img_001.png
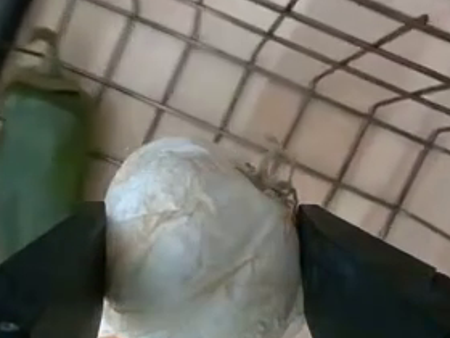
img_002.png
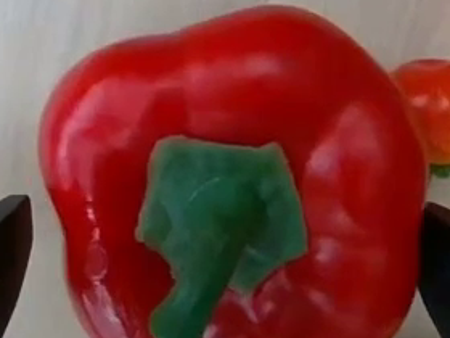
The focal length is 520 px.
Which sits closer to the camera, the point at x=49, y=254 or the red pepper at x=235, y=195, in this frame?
red pepper at x=235, y=195
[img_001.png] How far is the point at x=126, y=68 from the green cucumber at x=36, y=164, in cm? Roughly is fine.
6
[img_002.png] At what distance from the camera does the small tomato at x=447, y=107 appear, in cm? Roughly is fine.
15
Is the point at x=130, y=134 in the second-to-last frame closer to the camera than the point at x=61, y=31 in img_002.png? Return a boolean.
False
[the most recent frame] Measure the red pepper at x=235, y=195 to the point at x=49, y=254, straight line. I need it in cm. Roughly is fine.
10
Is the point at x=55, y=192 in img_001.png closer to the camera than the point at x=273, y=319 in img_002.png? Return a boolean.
False
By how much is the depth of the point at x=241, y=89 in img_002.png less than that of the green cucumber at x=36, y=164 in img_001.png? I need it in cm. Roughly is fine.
9
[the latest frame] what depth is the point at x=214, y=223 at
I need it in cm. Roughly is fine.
8
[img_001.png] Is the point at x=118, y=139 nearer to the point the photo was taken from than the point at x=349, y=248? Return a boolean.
False
